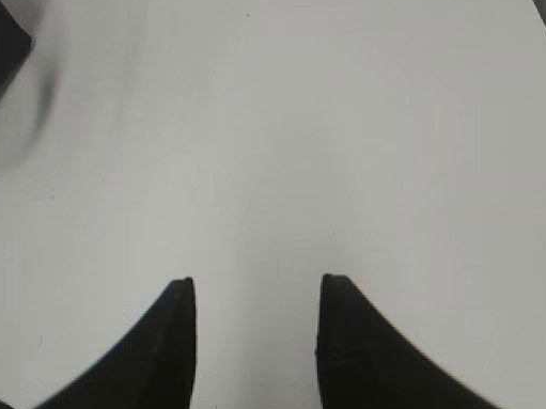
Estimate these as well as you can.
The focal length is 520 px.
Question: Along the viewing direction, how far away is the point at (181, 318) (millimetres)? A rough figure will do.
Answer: 97

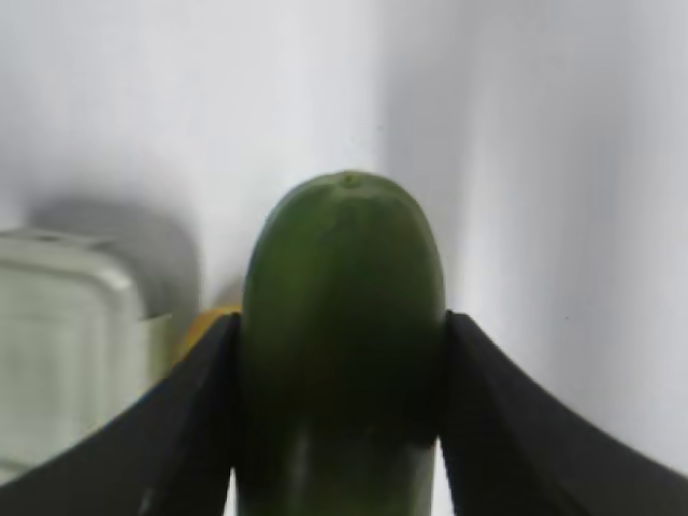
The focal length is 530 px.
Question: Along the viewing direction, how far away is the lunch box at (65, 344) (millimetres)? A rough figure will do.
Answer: 237

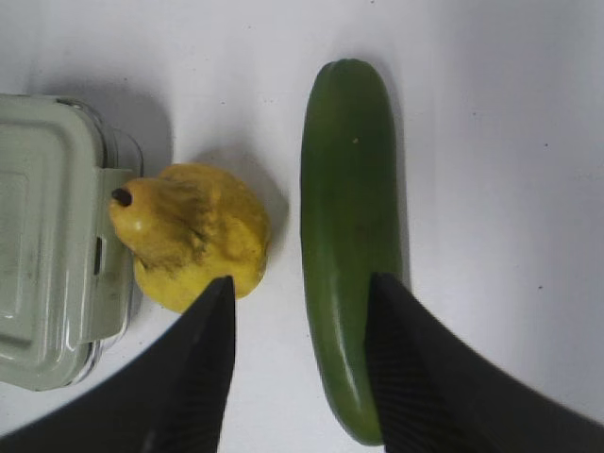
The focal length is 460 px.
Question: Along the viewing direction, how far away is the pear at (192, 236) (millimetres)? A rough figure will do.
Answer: 198

